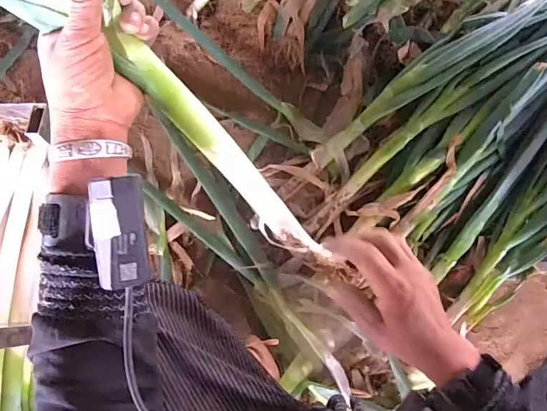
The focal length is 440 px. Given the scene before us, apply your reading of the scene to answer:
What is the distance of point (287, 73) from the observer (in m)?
0.855

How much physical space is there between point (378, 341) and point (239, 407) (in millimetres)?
137

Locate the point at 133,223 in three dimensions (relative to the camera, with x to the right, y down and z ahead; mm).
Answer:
(-85, 10, 259)

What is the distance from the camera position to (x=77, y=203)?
27.7cm

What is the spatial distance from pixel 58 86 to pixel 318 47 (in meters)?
0.670

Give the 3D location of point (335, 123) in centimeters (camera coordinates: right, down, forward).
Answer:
(11.6, -15.7, 82.0)

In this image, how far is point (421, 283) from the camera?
36.8cm

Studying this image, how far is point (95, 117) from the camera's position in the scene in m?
0.278

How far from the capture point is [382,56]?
79.6 cm

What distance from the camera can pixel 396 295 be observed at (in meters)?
0.355

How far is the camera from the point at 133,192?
0.257 metres

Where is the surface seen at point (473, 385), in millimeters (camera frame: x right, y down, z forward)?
(173, 149, 325)

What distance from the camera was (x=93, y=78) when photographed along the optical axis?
0.885 feet

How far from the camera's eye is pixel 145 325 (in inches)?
11.66
